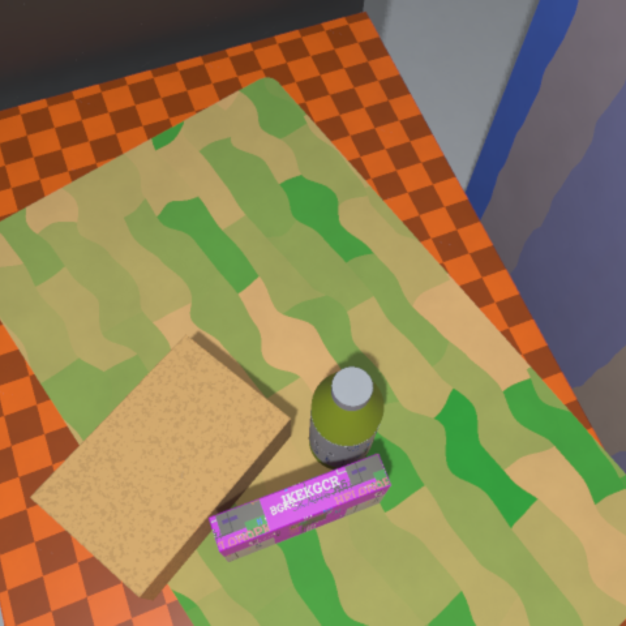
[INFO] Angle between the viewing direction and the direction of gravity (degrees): 23
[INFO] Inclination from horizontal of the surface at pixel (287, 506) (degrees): 0
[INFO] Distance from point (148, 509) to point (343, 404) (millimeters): 192
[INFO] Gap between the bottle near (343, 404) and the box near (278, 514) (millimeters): 11
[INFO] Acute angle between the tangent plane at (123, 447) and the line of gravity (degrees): 90
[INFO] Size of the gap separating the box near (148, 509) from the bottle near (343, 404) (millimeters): 16
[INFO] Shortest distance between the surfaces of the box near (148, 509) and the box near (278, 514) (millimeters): 6
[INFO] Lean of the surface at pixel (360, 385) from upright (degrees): 90
